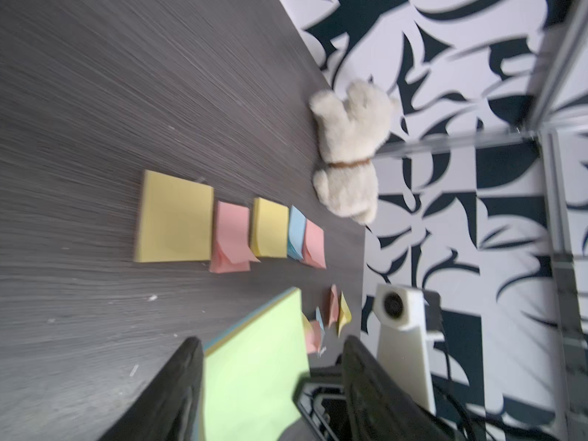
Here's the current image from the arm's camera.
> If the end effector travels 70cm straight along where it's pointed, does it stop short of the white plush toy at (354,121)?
No
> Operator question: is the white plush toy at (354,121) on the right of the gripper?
Yes
